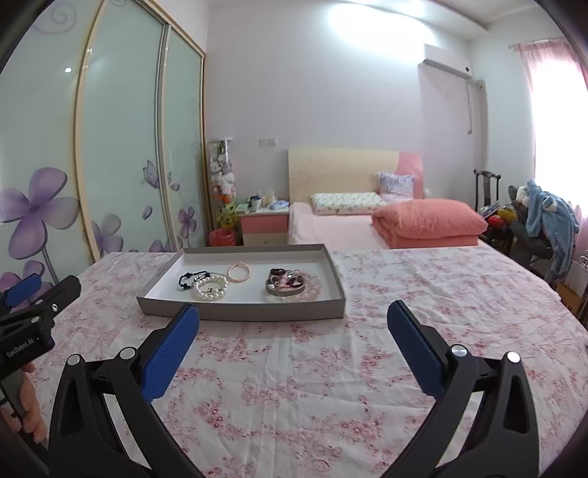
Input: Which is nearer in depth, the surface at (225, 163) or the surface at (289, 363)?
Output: surface at (289, 363)
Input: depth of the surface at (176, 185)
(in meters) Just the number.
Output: 1.60
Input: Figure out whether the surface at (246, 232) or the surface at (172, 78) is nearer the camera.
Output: surface at (172, 78)
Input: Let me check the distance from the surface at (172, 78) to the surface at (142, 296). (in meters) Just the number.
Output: 1.84
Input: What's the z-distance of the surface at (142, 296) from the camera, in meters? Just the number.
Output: 0.30
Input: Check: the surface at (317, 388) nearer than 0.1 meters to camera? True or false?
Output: false
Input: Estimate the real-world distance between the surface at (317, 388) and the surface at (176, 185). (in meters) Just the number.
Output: 1.79
